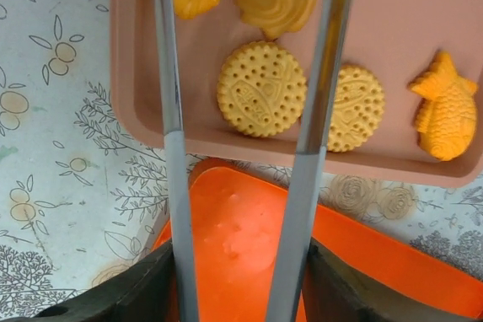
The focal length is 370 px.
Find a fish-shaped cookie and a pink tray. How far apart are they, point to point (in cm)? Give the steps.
Fish-shaped cookie: pixel (444, 123), depth ≈ 21.6 cm
Pink tray: pixel (482, 25), depth ≈ 21.6 cm
Gap across the image ≈ 6.4 cm
Depth gap = 21.6 - 21.6 = 0.0 cm
Total distance = √(gap across the image² + depth gap²) = √(6.4² + 0.0²) = 6.4 cm
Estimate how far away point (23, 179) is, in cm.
19.9
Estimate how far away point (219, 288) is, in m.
0.253
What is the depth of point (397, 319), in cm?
6.6
